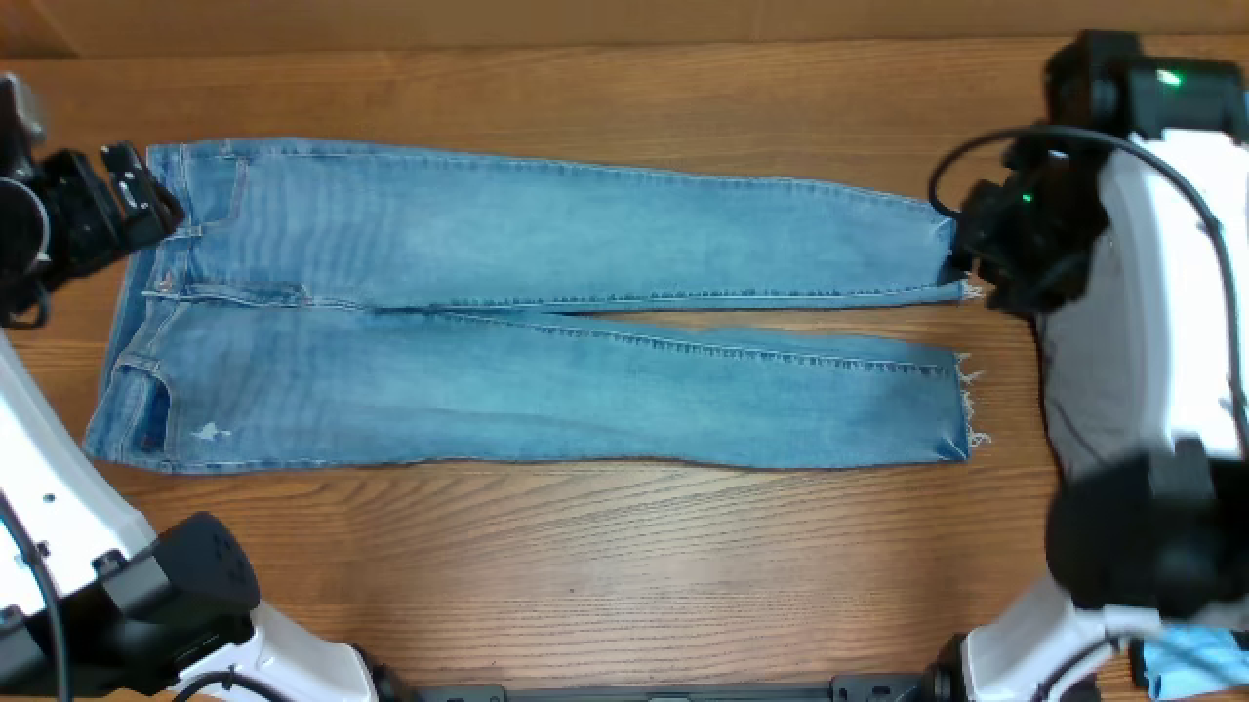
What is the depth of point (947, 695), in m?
0.697
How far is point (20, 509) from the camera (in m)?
0.394
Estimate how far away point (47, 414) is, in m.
0.430
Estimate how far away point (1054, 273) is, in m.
0.667
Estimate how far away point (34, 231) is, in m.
0.512
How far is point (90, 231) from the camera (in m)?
0.544
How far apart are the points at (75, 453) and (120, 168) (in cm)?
21.9
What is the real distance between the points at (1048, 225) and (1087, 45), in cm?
12.1
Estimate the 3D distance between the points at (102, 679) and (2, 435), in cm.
13.9
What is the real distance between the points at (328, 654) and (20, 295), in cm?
31.7
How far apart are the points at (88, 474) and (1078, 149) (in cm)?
58.1
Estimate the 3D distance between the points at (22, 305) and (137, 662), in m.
0.268
